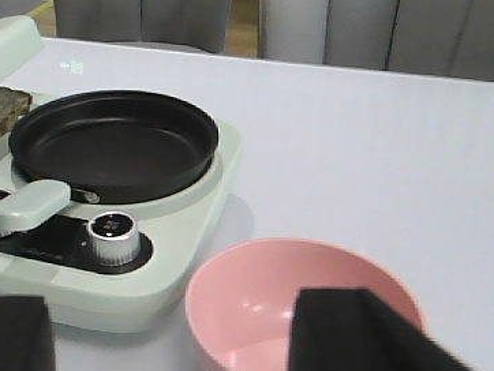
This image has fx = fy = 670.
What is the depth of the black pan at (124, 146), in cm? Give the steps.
True size ≈ 15.8 cm
Edges: (10, 146), (216, 146)
Size in the image = 216 - 10 = 206 px
Distance = focal length * true size / size in the image = 670 * 15.8 / 206 = 51.4 cm
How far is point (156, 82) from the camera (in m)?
0.824
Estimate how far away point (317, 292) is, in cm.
10.1
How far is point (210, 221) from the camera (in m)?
0.466
